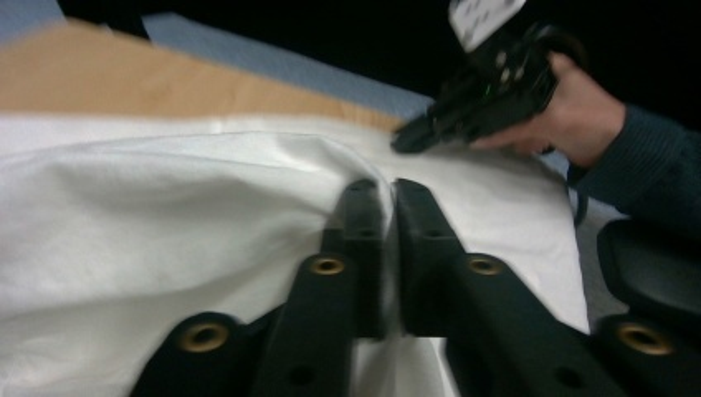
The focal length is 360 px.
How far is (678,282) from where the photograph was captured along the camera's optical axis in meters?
0.260

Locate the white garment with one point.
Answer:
[167, 224]

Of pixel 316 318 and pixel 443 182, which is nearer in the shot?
pixel 316 318

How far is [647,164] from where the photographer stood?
27.1 centimetres

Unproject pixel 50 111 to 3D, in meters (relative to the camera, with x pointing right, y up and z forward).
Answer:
(-0.286, 0.083, 0.338)

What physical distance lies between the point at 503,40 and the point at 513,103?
48 millimetres

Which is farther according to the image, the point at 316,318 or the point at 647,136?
the point at 647,136

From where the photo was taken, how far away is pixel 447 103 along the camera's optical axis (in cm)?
30.8

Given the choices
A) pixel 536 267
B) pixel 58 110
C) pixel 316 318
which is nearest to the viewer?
pixel 316 318

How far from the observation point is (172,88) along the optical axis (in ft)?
1.261

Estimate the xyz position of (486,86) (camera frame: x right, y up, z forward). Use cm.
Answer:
(10.6, 8.8, 28.0)

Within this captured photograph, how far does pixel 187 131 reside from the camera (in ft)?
1.122

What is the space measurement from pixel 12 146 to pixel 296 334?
380 millimetres

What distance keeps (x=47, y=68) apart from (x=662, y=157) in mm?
583

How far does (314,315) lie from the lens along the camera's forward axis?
0.061 metres

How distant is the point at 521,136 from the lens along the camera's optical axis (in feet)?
0.993

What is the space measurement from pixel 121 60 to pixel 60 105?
9.4cm

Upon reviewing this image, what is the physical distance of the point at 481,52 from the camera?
0.276m
